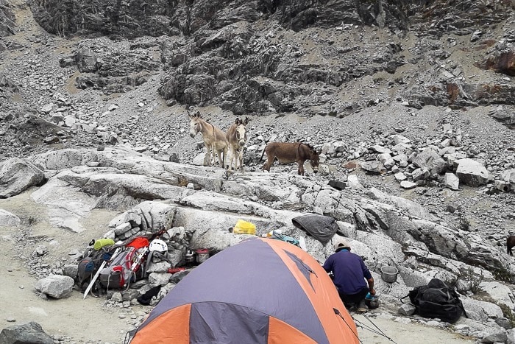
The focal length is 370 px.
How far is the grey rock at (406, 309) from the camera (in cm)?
781.2
